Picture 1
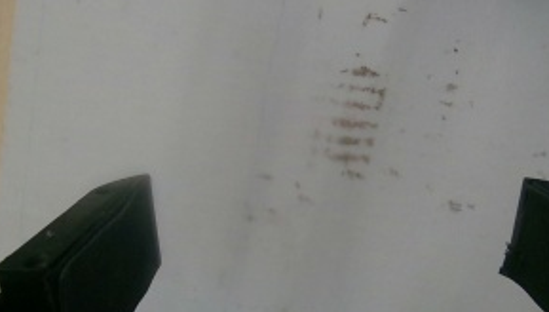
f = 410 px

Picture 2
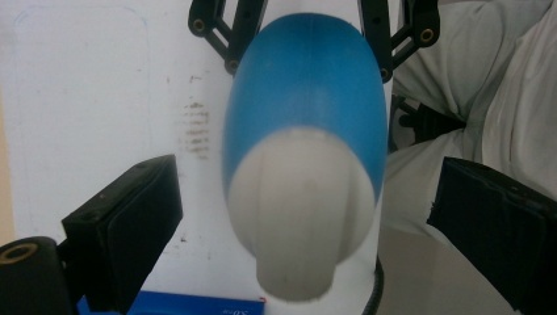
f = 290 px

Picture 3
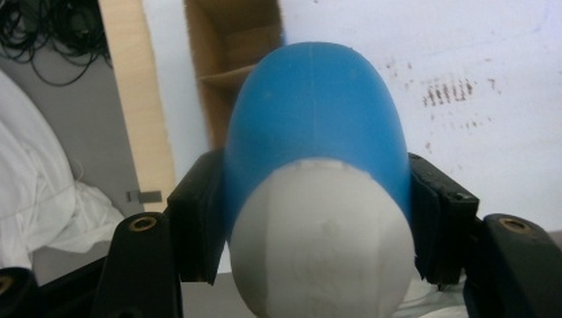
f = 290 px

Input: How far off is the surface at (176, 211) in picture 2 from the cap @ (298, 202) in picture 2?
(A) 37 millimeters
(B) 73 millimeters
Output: (B)
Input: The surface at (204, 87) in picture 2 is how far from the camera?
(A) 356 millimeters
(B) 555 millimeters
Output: (A)
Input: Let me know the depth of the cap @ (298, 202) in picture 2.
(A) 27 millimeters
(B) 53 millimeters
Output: (B)
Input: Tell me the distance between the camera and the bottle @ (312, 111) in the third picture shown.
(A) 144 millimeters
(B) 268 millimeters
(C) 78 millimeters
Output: (C)
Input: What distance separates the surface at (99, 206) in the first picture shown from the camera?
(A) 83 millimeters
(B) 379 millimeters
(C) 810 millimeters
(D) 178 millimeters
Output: (A)
